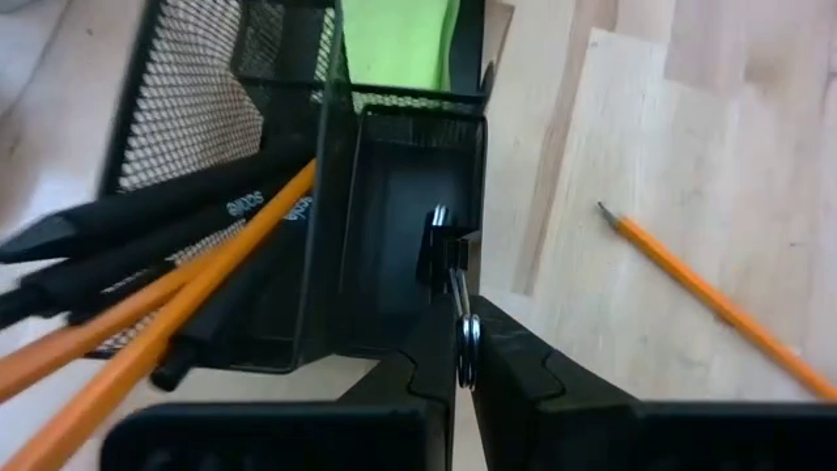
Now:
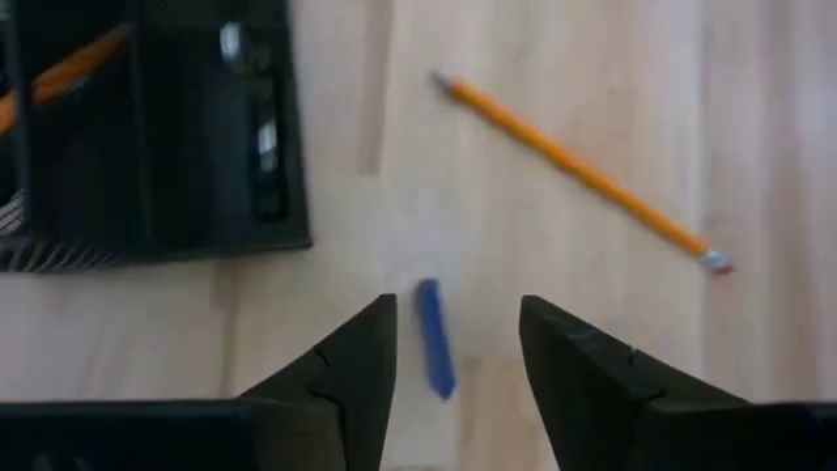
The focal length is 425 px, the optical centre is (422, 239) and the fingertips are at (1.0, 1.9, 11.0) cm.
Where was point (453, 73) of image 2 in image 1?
[617, 209]
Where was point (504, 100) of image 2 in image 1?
[668, 245]
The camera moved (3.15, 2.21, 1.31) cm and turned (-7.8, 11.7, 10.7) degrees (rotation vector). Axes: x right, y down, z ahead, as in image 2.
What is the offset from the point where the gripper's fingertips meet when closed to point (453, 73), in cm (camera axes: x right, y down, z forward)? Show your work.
Same point in image 1: (617, 209)
Lens distortion: small
Without the rotation = (617, 209) rotated by (7.8, -11.7, -10.7) degrees = (510, 127)
Parallax in x = 510 - 453 = 57 px
Pixels from centre = 510 - 422 = 88 px
Depth = (focal length * move right - pixels from centre * move ahead) / parallax = (425 * 3.15 - 88 * 1.31) / 57 = (1338.75 - 115.28) / 57 = 1223.47 / 57 = 21.5 cm
Right of the camera = (x - centre x) * depth / focal length = (453 - 422) * 21.5 / 425 = 1.6 cm
Down from the camera = (y - centre y) * depth / focal length = (73 - 239) * 21.5 / 425 = -8.4 cm
From the fingertips = (right, down, depth) - fingertips = (1.6, -8.4, 21.5) - (1.0, 1.9, 11.0) = (0.6, -10.3, 10.5) cm
Would the fingertips close on that exact spot? no
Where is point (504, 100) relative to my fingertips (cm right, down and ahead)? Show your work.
Same point in image 1: (668, 245)
Lens distortion: small
Without the rotation = (668, 245) rotated by (7.8, -11.7, -10.7) degrees = (558, 154)
Parallax in x = 558 - 504 = 54 px
Pixels from centre = 558 - 422 = 136 px
Depth = (focal length * move right - pixels from centre * move ahead) / parallax = (425 * 3.15 - 136 * 1.31) / 54 = (1338.75 - 178.16) / 54 = 1160.59 / 54 = 21.5 cm
Right of the camera = (x - centre x) * depth / focal length = (504 - 422) * 21.5 / 425 = 4.1 cm
Down from the camera = (y - centre y) * depth / focal length = (100 - 239) * 21.5 / 425 = -7.0 cm
From the fingertips = (right, down, depth) - fingertips = (4.1, -7.0, 21.5) - (1.0, 1.9, 11.0) = (3.1, -8.9, 10.5) cm
Would the fingertips close on that exact spot? no
